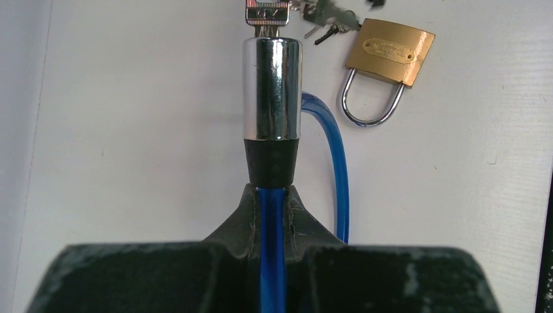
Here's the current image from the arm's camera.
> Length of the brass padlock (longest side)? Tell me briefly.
I'd say 4in.
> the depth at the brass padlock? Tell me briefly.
Somewhere near 10in.
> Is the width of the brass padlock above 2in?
Yes.
